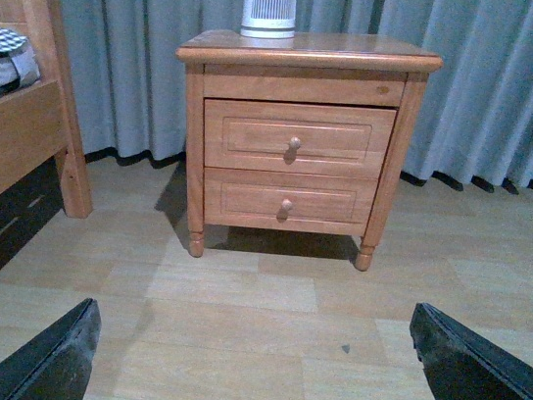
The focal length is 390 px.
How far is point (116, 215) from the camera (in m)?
1.13
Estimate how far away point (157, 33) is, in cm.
110.9
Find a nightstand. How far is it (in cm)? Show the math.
Location: (301, 121)
Edges: (187, 137), (404, 155)
Apparent span = sqrt((404 - 187)**2 + (155 - 137)**2) = 218 px
Real span ~ 43.0 cm
Depth = focal length * real span / apparent span = 390 * 43.0 / 218 = 76.9 cm
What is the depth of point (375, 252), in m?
1.00
